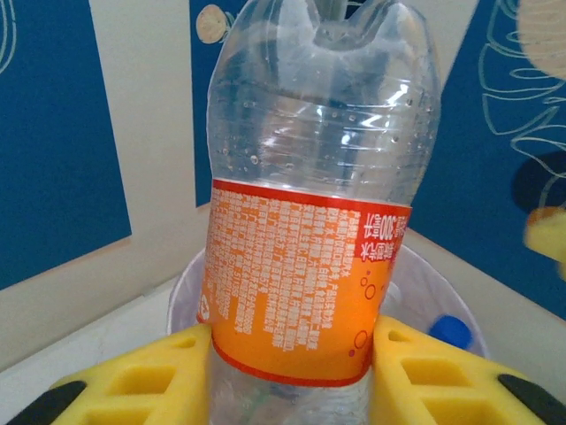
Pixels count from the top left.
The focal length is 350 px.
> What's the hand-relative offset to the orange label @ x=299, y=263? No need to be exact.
right 0 centimetres, then up 3 centimetres, then back 1 centimetre
